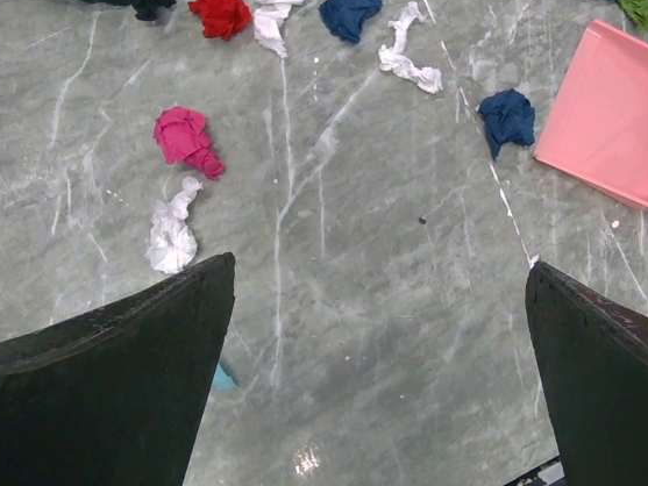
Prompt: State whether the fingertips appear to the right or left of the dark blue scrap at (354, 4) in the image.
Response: Right

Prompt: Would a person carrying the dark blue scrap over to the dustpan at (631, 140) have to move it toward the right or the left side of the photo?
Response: Right

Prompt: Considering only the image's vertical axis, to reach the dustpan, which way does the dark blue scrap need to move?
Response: Down

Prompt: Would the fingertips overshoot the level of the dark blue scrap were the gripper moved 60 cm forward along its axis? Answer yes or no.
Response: Yes

